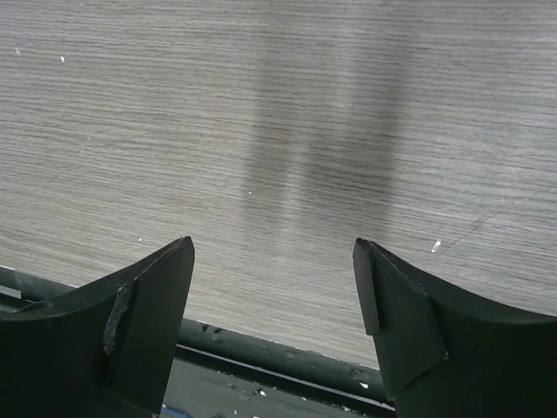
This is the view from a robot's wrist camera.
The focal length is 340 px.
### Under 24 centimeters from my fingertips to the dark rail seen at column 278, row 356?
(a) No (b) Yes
b

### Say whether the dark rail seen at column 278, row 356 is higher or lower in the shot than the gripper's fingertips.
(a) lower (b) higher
a

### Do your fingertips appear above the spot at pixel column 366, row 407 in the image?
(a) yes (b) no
a

